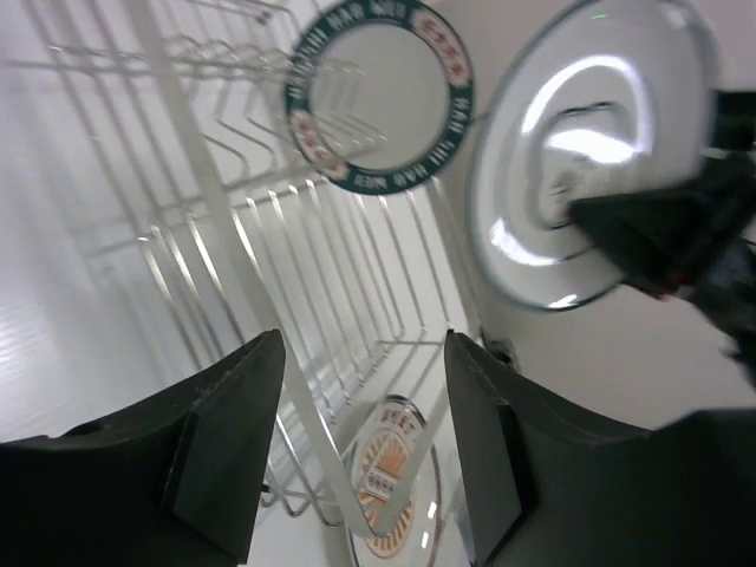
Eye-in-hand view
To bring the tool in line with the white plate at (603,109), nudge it right.
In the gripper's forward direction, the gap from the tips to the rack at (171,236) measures 0.145 meters.
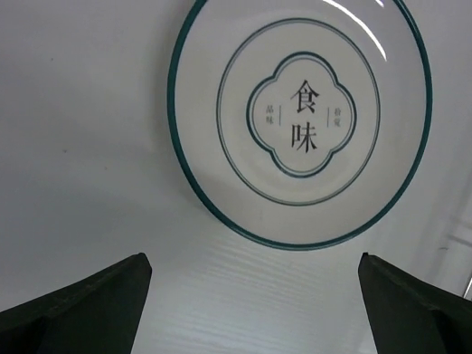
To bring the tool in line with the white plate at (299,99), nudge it right.
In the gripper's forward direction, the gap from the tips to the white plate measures 0.123 meters.
